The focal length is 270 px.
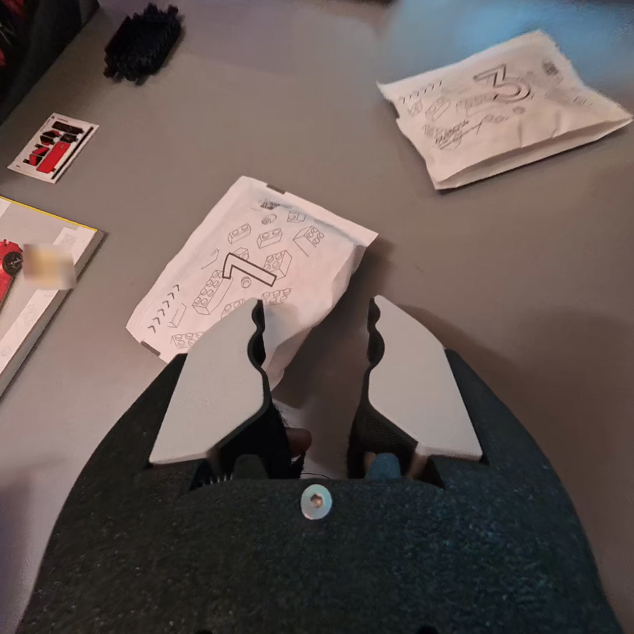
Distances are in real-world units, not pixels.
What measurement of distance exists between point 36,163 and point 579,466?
446mm

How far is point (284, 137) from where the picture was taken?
0.215 meters

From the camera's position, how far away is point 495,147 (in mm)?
173

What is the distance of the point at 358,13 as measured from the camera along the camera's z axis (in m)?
0.246

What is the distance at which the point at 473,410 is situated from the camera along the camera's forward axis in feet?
0.231

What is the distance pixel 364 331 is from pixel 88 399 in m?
0.182

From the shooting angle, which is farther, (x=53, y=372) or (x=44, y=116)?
(x=44, y=116)

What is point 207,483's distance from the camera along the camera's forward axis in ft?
0.208

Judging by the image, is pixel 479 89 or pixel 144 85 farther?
pixel 144 85

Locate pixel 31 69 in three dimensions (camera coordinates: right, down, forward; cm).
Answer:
(-27.2, -23.6, 25.3)

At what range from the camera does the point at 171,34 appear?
0.251 m

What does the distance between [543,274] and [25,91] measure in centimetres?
47.0

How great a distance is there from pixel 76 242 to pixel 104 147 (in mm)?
95

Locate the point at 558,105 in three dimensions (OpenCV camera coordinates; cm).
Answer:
(16.5, -14.5, 18.2)

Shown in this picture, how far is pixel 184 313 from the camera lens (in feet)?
0.536

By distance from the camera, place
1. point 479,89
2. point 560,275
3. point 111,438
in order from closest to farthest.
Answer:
point 111,438, point 560,275, point 479,89

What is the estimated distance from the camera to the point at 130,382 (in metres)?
0.172

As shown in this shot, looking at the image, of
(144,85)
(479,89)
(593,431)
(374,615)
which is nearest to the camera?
(374,615)

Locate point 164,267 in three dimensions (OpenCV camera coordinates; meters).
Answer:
(-0.110, -0.036, 0.193)

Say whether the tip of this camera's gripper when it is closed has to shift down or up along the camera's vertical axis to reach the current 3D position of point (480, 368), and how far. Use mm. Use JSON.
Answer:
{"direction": "down", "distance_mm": 39}

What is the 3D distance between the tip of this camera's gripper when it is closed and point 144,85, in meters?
0.279

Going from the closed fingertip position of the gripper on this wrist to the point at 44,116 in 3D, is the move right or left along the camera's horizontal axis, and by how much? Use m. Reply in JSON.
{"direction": "left", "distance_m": 0.253}

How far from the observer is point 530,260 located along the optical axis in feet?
0.559

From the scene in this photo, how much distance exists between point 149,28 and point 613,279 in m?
0.445

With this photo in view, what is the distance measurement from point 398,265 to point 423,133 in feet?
0.323

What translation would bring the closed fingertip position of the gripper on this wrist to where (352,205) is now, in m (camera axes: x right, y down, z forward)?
(0.026, -0.073, 0.049)

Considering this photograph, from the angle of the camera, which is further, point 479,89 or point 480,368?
point 479,89
